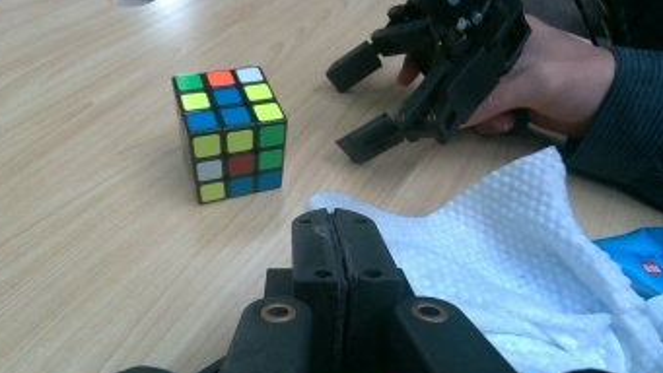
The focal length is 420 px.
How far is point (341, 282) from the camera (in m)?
0.082
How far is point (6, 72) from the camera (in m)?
0.333
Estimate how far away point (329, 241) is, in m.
0.098
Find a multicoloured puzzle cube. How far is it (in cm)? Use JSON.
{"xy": [234, 119], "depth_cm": 23.2}
